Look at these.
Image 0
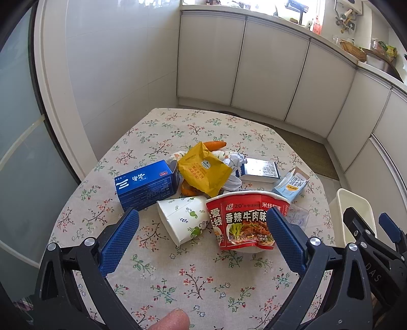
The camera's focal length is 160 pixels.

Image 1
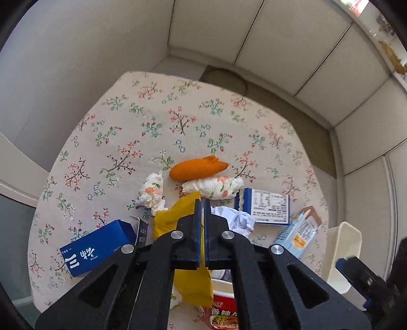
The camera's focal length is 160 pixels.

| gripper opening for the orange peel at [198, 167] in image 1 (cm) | 3 |
